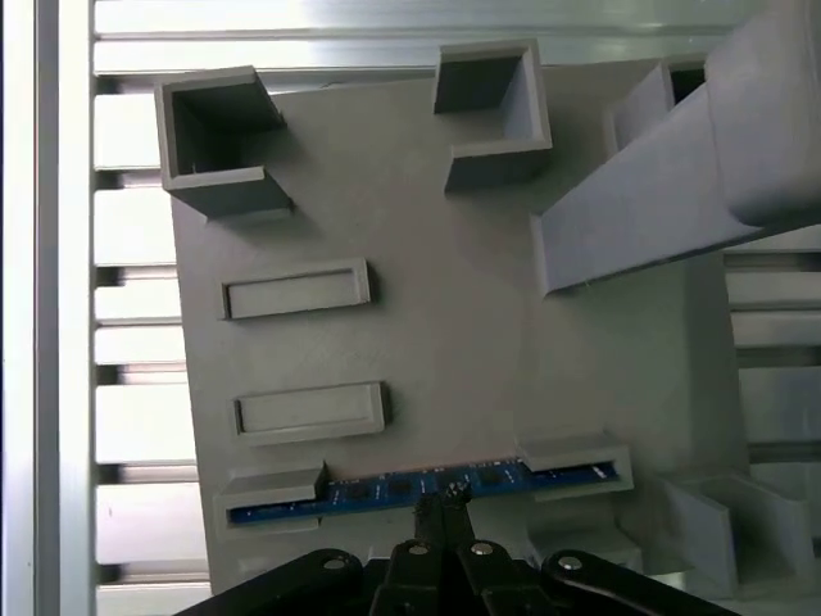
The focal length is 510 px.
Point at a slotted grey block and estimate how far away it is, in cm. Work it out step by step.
Location: (212, 112)
Edges: (216, 70), (228, 216)
Apparent span = sqrt((228 - 216)^2 + (216 - 70)^2) = 146 px
True span: about 5.2 cm
Distance from the camera = focal length * true span / apparent span = 510 * 5.2 / 146 = 18.2 cm
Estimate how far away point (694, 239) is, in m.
0.09
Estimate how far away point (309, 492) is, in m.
0.17
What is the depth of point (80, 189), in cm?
20.5
